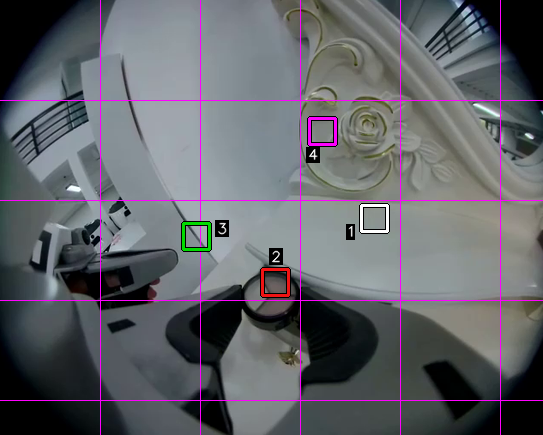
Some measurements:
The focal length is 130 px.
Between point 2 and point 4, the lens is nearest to point 2.
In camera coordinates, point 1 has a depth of 13 cm.
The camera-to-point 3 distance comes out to 85 cm.
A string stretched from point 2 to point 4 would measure 18 cm.
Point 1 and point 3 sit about 99 cm from each other.
